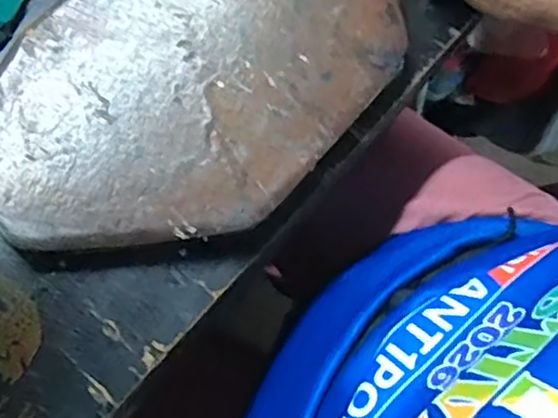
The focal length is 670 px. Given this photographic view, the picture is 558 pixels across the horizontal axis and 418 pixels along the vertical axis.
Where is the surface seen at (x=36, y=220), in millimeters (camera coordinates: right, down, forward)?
(-128, 6, 344)

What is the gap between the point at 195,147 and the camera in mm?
363

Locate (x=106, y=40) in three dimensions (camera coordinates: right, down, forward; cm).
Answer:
(-10.0, -9.7, 37.4)

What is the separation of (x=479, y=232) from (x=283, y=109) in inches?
5.65

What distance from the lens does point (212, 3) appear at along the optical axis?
1.264 ft

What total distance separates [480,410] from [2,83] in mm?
289

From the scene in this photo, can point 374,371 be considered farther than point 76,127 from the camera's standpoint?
No

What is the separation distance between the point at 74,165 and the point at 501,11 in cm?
25.6

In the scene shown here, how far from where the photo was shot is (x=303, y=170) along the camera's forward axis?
364mm

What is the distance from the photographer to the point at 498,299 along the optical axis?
296mm

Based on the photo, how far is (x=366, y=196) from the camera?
460 mm

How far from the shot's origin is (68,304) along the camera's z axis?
356 mm

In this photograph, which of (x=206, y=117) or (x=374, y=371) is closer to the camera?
(x=374, y=371)

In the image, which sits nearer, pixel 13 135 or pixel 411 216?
pixel 13 135

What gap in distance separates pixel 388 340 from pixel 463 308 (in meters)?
0.035

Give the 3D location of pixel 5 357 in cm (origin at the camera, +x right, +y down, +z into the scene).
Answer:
(-14.4, 7.9, 34.7)

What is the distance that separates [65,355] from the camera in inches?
13.77

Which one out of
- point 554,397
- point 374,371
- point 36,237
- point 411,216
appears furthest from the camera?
point 411,216

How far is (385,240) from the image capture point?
464 millimetres

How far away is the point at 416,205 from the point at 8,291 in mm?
262

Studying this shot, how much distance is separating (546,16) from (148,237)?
0.825 ft

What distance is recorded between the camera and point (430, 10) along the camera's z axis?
419mm

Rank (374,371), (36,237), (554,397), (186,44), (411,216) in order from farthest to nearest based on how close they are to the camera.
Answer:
(411,216)
(186,44)
(36,237)
(374,371)
(554,397)
